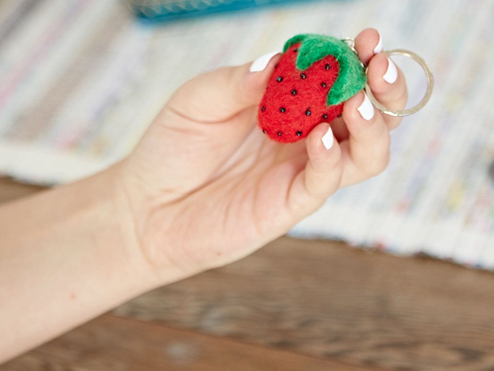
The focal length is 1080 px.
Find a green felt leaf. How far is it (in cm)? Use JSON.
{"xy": [341, 54], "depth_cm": 49.7}
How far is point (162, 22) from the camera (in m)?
0.758
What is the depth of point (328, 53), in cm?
49.6
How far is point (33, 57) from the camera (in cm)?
73.6
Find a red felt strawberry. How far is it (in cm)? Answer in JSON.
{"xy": [309, 86], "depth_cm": 49.3}
